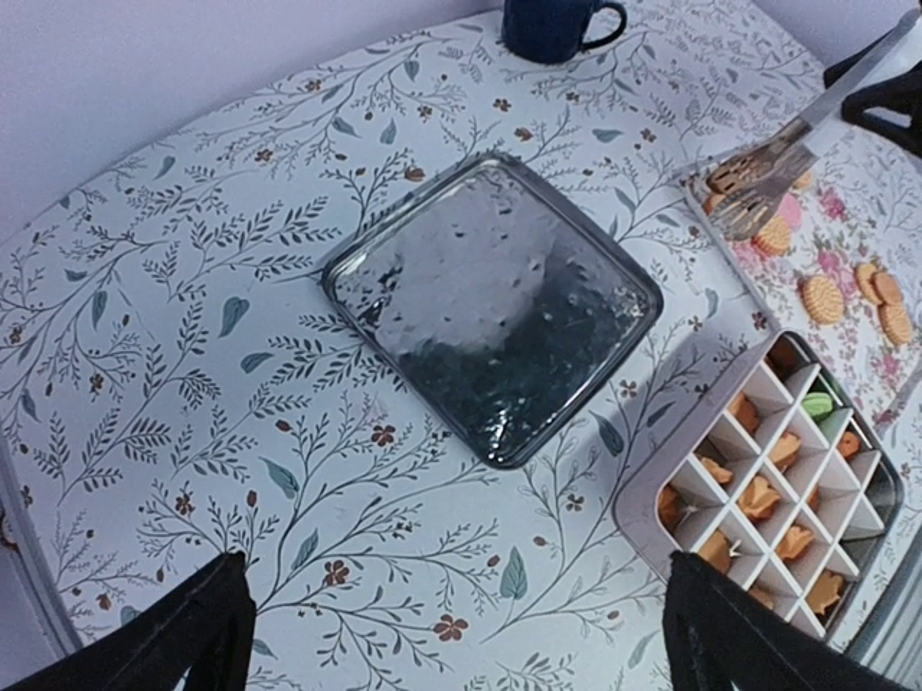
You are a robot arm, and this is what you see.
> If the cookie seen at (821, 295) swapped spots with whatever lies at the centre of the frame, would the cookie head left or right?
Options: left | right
left
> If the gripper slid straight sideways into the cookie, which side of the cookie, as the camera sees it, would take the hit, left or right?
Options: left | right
left
